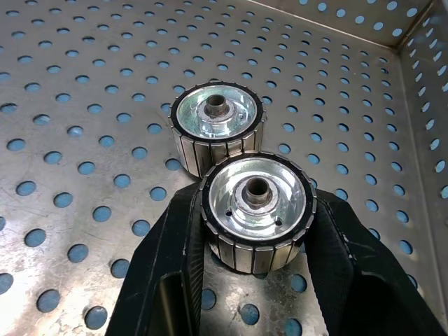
Input: Work out how far the spot at column 441, row 39 is from the metal roller seen at column 257, row 210. Report lengths in mm. Number only.
Output: 185
Input: Check the photo: how much farther is the spot at column 314, row 115 than the metal roller seen at column 257, row 210? Report lengths in mm. Number only.
Output: 80
Input: depth from camera for the spot at column 429, row 186
Report lengths in mm. Number only.
Output: 144
Input: Tell me: the spot at column 436, row 181 or the spot at column 386, row 135, which is nearer the camera?
Output: spot at column 436, row 181
Input: Farther one, the spot at column 445, row 185 or the spot at column 441, row 39?
Output: spot at column 441, row 39
Input: How far away does the spot at column 40, row 110 sit from the point where this was shot? Report lengths in mm. Number only.
Output: 136
Input: In three-dimensional space, how far apart are the spot at column 386, row 135 and the spot at column 429, row 186? Report lengths in mm. Number only.
Output: 39
Input: If you stretched a string from the spot at column 40, row 110 straight to the spot at column 314, row 115, how long would it be? Report lengths in mm. Number only.
Output: 151
